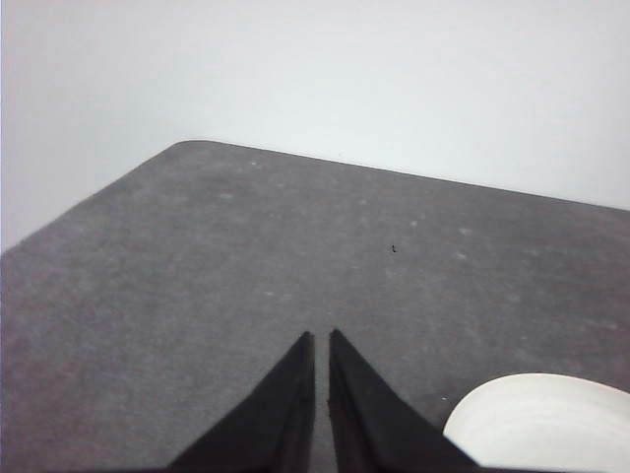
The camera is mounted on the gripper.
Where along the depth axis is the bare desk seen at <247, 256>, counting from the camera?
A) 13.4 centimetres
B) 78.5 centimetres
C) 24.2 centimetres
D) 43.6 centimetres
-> D
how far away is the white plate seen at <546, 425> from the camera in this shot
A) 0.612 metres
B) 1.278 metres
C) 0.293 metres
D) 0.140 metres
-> C
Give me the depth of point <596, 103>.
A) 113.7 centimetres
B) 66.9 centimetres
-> B
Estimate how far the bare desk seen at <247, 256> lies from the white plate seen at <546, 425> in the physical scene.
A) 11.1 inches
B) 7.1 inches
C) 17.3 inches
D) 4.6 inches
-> A
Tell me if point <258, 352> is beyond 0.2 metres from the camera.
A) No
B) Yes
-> B
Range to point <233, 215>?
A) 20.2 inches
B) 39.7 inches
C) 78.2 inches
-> A
